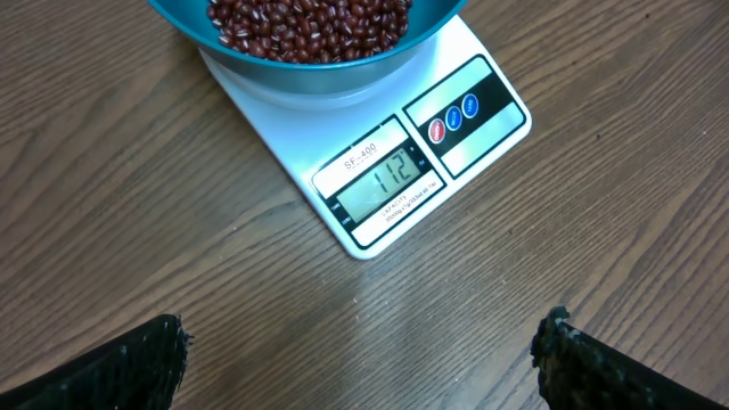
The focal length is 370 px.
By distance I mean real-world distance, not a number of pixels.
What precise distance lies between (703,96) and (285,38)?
0.312 m

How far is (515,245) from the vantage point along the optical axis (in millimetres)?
247

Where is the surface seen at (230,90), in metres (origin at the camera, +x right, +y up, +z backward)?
(-0.082, 0.069, -0.221)

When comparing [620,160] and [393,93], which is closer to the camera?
[393,93]

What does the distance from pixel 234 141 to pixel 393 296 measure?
0.142m

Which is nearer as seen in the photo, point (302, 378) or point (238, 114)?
point (302, 378)

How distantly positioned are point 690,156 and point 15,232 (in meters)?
0.454

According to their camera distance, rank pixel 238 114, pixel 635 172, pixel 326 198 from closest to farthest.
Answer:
pixel 326 198 → pixel 238 114 → pixel 635 172

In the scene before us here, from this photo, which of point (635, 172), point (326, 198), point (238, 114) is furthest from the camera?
point (635, 172)

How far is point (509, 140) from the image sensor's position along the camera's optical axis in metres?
0.242

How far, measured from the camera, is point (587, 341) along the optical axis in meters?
0.079

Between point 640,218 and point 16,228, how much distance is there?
1.323ft

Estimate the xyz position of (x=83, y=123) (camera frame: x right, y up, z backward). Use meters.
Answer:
(-0.178, 0.052, -0.230)

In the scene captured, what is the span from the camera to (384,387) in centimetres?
22.4

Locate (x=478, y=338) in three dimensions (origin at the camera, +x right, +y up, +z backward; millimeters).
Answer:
(72, -85, -235)

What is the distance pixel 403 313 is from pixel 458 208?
0.077 meters

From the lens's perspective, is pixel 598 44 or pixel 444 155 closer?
pixel 444 155

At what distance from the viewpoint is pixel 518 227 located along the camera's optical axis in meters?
0.249

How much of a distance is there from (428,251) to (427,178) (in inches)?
1.87

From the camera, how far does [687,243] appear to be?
26.0 centimetres

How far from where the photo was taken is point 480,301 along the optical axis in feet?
0.783

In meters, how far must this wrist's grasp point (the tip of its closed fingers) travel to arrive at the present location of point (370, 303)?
0.139

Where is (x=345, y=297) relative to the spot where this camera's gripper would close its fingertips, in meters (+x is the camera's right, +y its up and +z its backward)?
(-0.012, -0.023, -0.135)

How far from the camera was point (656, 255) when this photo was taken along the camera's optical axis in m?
0.256

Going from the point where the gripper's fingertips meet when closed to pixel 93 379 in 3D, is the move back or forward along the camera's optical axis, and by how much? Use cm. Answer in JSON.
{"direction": "back", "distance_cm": 3.0}

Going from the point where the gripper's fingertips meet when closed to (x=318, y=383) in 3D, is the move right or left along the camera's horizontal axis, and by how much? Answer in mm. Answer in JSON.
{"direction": "left", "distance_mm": 28}

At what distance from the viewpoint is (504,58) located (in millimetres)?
267
